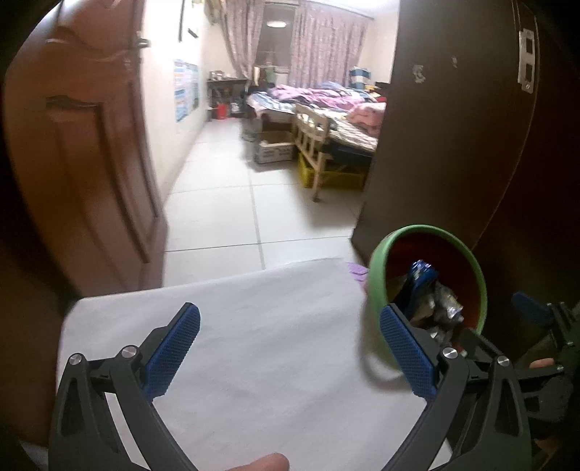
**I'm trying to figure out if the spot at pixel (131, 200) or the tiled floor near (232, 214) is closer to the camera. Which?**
the spot at pixel (131, 200)

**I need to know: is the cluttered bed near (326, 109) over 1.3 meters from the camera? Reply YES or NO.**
YES

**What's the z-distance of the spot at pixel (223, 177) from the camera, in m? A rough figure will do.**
1.5 meters

